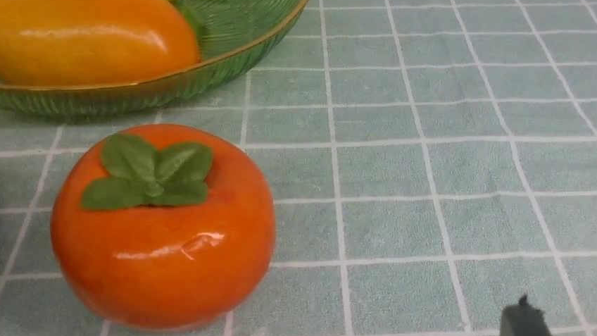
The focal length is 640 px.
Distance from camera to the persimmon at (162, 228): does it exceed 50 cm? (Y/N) N
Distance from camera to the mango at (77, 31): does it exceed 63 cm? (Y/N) N
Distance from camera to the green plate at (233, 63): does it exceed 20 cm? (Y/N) Y
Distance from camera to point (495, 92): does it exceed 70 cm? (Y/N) N
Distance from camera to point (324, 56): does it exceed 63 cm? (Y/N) N
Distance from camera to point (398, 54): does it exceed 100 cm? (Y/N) N
